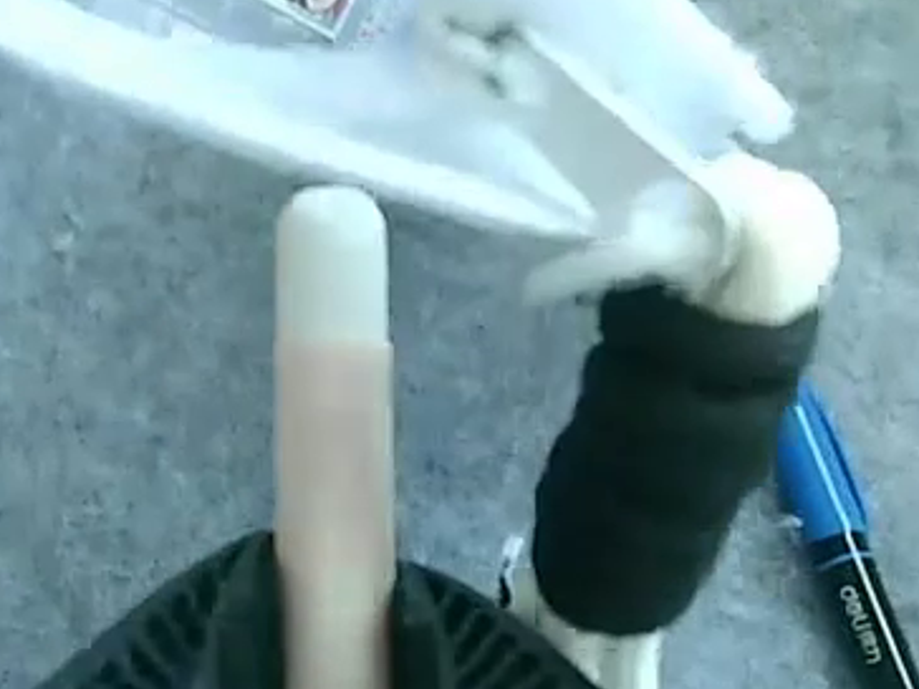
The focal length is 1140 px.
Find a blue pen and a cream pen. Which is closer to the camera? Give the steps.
Blue pen: at (879, 672), depth ~ 20.9 cm
Cream pen: at (329, 417), depth ~ 12.3 cm
Compare the depths: 12.3 < 20.9
Closer to the camera: cream pen
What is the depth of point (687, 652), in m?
0.218
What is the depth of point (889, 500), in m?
0.233
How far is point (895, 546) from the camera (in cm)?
22.9
